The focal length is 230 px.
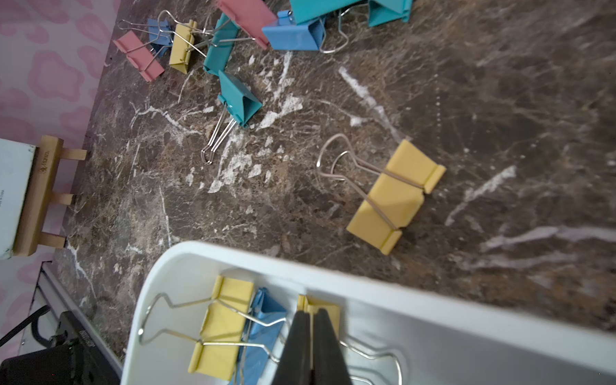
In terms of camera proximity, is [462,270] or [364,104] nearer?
[462,270]

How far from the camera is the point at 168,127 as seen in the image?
0.287 m

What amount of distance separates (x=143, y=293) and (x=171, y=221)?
0.445ft

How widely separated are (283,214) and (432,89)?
4.68 inches

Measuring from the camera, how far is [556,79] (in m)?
0.102

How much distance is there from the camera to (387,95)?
0.143 meters

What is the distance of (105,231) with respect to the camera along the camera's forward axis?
13.29 inches

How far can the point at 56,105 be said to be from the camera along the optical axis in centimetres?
47.0

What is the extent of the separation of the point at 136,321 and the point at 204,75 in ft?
0.772

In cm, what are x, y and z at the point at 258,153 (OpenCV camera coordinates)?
(-4.2, -3.1, 19.5)

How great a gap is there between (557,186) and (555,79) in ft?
0.148

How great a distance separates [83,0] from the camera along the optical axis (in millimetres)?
486

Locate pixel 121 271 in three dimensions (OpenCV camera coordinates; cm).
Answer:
(-23.5, 9.3, 29.0)

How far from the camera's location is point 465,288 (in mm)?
107

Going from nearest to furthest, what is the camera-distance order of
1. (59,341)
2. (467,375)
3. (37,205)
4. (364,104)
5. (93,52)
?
(467,375) < (364,104) < (59,341) < (37,205) < (93,52)

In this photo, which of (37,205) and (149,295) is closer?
(149,295)

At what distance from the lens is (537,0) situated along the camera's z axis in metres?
0.111

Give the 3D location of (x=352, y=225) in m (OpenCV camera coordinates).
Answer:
(0.023, 0.016, 0.118)

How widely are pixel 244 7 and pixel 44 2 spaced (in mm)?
570

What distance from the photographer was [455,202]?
0.115 m

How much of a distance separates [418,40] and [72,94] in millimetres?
674

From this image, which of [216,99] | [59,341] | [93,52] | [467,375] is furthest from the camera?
[93,52]

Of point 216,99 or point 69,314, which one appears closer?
point 216,99
